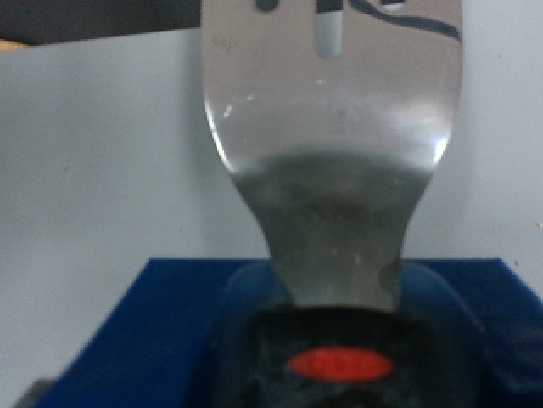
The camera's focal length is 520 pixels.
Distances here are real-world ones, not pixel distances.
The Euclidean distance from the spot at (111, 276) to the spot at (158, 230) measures 0.015 meters.
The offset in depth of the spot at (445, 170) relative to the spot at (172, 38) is -0.022 meters.
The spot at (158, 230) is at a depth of 0.124 meters.
